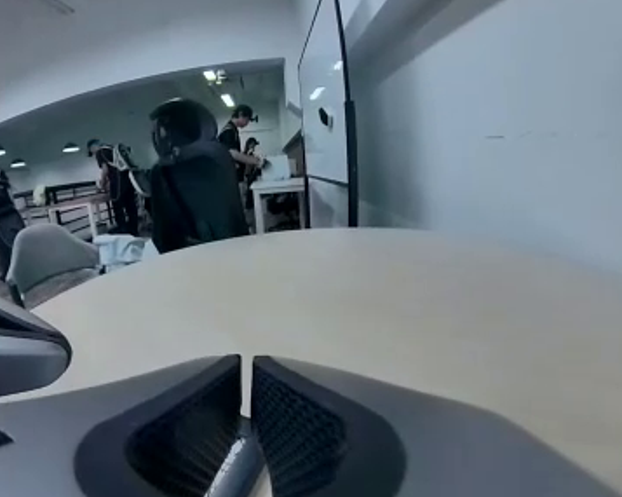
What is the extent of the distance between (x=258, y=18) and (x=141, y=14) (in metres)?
1.40

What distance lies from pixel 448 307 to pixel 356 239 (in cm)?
33.7

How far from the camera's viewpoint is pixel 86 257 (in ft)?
3.27

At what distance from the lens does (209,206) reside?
0.83m

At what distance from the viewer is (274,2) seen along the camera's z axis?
2.19 meters

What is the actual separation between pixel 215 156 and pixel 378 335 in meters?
0.59

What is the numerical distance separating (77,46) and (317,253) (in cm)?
389.3

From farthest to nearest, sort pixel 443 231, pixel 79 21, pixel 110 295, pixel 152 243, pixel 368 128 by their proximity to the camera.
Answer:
pixel 79 21 → pixel 368 128 → pixel 152 243 → pixel 443 231 → pixel 110 295

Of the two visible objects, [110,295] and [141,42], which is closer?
[110,295]

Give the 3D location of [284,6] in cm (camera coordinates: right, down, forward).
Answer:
(-15.8, -266.2, 222.0)

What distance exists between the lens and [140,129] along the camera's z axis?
333.6cm

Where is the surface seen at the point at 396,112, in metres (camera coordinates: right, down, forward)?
(0.413, -0.610, 1.123)

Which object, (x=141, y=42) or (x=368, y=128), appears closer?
(x=368, y=128)

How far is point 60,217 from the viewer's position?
261.9cm

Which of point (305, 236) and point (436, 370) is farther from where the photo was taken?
point (305, 236)

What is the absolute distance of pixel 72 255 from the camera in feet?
3.11

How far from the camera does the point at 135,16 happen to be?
1897 mm

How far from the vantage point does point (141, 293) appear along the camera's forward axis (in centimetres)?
38.1

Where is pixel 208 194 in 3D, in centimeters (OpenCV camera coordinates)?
(-32.8, -17.3, 78.5)

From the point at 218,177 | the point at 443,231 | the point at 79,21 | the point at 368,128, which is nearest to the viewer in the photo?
the point at 218,177

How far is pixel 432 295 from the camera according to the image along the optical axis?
14.78 inches

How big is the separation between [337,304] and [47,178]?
5510mm

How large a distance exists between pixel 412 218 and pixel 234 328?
1.02 meters
